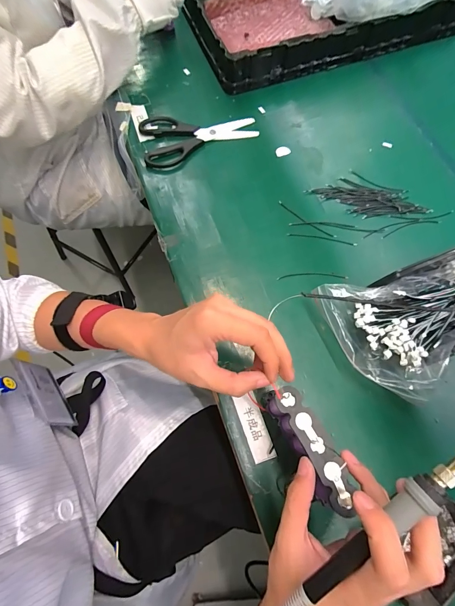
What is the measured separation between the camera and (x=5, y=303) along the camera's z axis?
353 mm

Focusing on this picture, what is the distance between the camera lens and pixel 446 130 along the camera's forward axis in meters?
0.535

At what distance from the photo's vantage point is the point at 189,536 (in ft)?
1.399

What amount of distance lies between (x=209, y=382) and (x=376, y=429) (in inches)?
8.83

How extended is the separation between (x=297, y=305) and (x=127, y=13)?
53.2cm

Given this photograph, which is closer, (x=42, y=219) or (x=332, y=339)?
(x=332, y=339)

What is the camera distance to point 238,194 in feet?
1.555

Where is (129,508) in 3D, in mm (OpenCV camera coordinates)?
(-131, 275, 411)

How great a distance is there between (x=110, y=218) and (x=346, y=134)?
0.549 meters

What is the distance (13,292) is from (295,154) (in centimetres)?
45.2

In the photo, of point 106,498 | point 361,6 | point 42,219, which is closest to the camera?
point 106,498

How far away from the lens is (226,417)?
1.174 ft

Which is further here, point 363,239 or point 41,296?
point 363,239

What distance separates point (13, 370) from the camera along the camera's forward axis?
1.203 feet

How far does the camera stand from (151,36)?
608 mm

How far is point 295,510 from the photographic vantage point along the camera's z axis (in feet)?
0.819

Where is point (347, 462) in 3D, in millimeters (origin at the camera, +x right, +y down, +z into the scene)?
(101, 134, 260)

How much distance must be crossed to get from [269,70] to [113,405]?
618 millimetres

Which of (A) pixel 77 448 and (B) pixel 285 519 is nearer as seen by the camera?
(B) pixel 285 519

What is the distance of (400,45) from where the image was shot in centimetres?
59.7

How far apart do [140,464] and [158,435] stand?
0.042 metres

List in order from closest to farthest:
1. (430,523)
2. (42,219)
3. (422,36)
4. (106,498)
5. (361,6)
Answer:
(430,523)
(106,498)
(361,6)
(422,36)
(42,219)

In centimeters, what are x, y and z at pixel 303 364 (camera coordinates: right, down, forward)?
(9.4, 7.7, 38.4)
